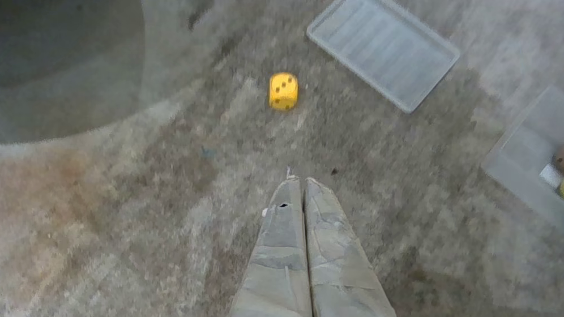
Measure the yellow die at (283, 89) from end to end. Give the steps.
True size ≈ 6.5 cm
Opposite edges: (283, 72), (283, 110)
Size in pixels = 110 − 72 = 38 px
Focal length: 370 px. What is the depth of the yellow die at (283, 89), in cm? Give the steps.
Depth = focal length × true size / size in pixels = 370 × 6.5 / 38 = 63.3 cm
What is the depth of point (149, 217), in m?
0.638
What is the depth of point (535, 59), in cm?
74.4
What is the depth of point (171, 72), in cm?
70.3
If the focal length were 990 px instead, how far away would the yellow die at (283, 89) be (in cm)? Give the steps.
Depth = focal length × true size / size in pixels = 990 × 6.5 / 38 = 169.3 cm
